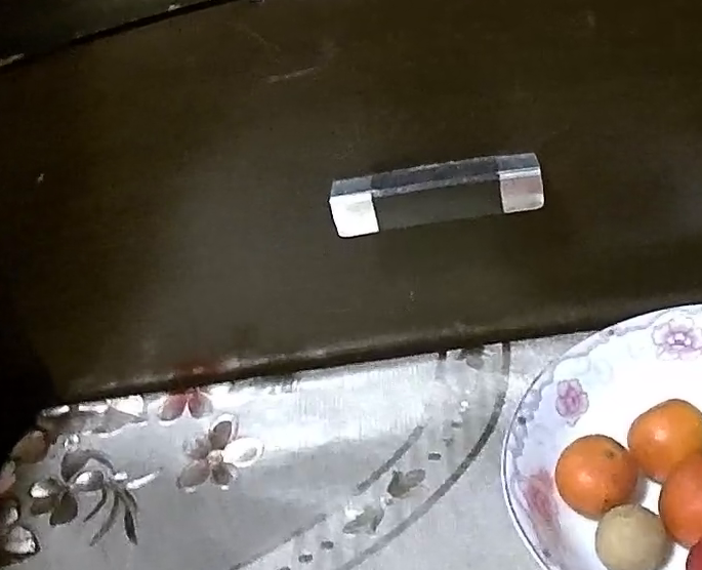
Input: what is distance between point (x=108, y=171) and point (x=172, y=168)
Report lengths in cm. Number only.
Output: 3.2
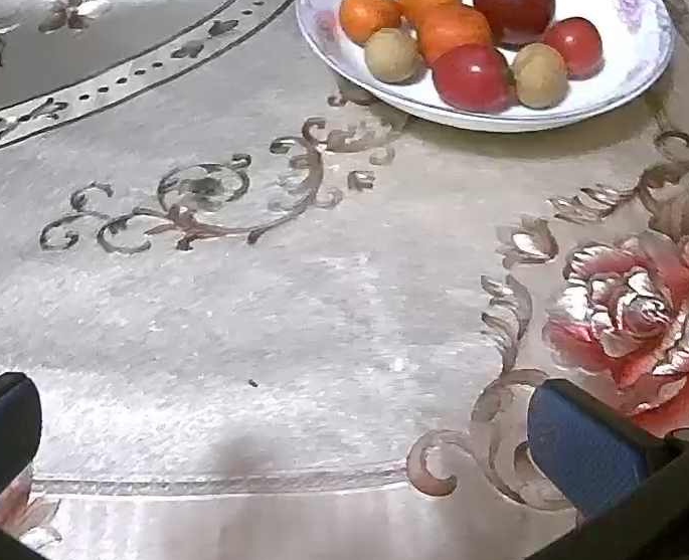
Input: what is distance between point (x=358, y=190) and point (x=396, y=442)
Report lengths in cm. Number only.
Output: 11.3
